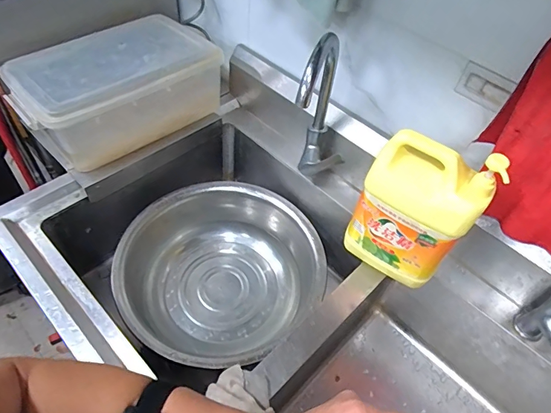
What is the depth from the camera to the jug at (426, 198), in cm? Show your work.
Edge pixels: (502, 154), (397, 281)
Physical size parallel to the image plane ≈ 29.7 cm
Size in pixels = sqrt((502 - 397)^2 + (281 - 154)^2) = 165 px
Focal length ≈ 400 px
Depth = focal length * physical size / size in pixels = 400 * 29.7 / 165 = 72.0 cm
